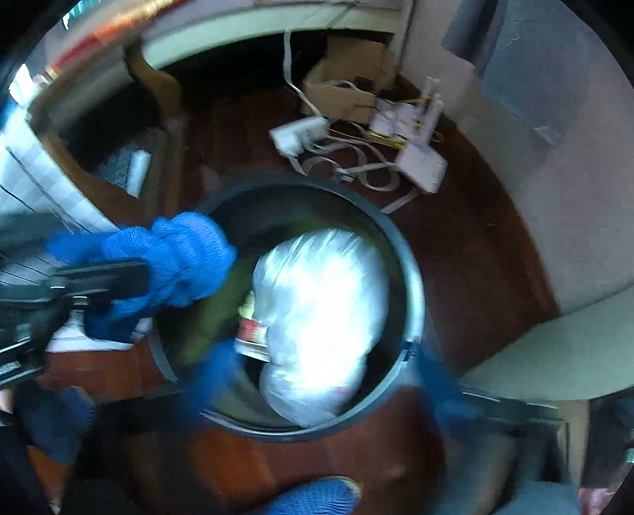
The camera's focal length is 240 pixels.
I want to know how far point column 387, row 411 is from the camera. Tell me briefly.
I'd say 37.1 cm.
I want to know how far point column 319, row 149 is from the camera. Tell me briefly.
I'd say 55.4 cm.
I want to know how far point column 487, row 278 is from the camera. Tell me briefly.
I'd say 45.5 cm.
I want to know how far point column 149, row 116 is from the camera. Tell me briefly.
I'd say 45.0 cm.
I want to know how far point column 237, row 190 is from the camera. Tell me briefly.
I'd say 22.6 cm.
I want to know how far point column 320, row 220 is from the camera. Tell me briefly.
I'd say 27.0 cm.
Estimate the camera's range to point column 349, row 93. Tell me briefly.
Close to 51.9 cm.
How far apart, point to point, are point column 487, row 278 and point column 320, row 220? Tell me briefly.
roughly 42.5 cm
